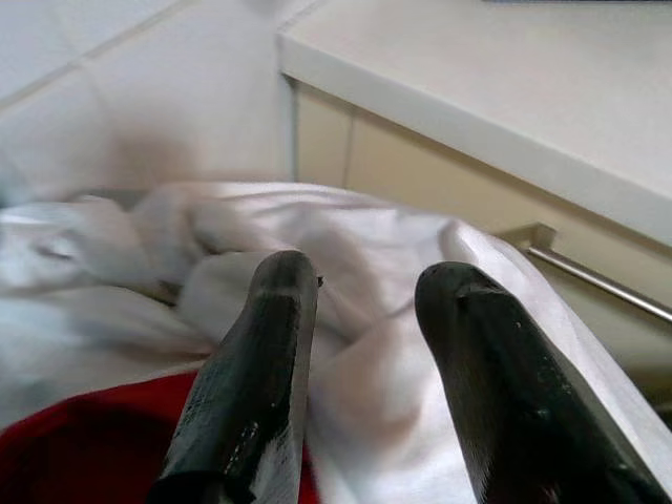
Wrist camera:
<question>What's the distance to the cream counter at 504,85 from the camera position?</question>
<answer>~30.6 cm</answer>
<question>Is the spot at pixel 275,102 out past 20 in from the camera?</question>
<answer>no</answer>
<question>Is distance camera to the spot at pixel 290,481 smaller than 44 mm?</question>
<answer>no</answer>
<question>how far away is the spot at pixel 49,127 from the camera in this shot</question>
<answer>~20.8 cm</answer>
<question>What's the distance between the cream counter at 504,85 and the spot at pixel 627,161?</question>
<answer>~9.6 cm</answer>
